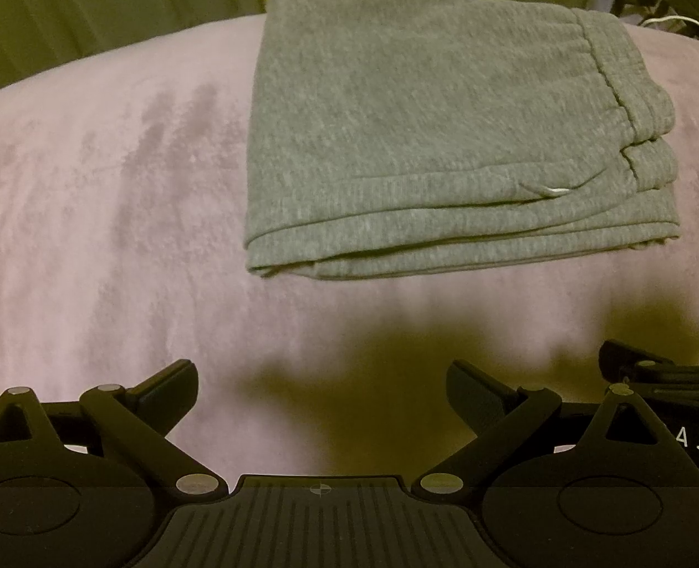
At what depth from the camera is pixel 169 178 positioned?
299 mm

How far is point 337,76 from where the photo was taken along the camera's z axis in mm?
262

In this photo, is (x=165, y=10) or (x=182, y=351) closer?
(x=182, y=351)

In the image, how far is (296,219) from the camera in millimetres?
225

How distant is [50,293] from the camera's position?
0.882 ft

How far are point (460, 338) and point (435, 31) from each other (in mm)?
245

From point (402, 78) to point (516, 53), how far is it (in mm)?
98

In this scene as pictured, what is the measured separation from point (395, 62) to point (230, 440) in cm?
28.5

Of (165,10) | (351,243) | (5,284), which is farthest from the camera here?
(165,10)

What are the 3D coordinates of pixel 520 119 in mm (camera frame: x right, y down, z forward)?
(118, -110, 250)

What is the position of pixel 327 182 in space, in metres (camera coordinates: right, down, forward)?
(-0.012, -0.056, 0.225)

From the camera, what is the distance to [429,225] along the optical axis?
22.3cm

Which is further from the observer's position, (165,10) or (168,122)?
(165,10)

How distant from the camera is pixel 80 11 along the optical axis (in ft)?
2.628

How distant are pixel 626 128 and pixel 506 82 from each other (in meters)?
0.097

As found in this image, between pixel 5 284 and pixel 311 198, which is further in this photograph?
pixel 5 284

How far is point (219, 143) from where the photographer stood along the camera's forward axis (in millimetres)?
309

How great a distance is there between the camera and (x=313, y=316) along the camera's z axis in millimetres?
259

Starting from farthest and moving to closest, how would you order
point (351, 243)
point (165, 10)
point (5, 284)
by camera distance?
point (165, 10)
point (5, 284)
point (351, 243)

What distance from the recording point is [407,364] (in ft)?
0.813

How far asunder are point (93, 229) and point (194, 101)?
0.145m

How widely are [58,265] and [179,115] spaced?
16.8cm

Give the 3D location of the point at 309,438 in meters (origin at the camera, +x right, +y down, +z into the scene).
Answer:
(-0.023, 0.091, 0.233)
